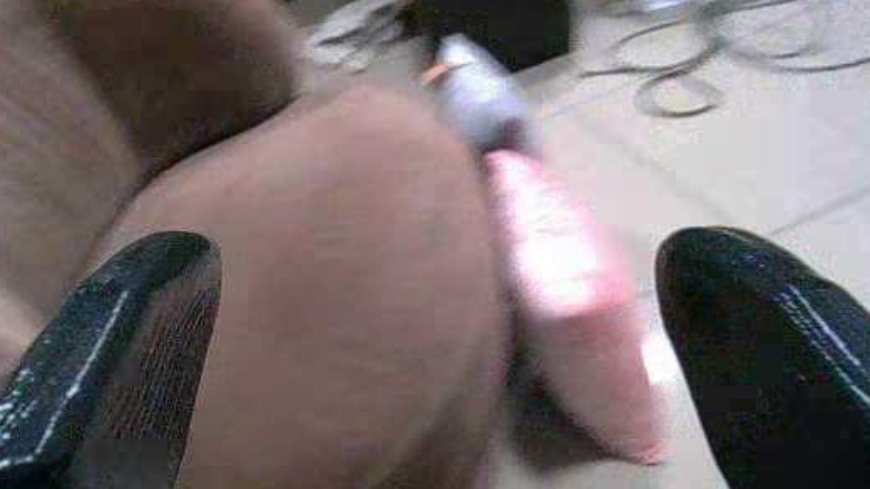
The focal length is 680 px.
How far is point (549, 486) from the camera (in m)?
0.877
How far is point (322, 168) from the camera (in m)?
0.889
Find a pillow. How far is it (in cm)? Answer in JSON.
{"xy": [569, 282], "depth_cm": 68.3}
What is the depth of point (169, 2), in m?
0.964
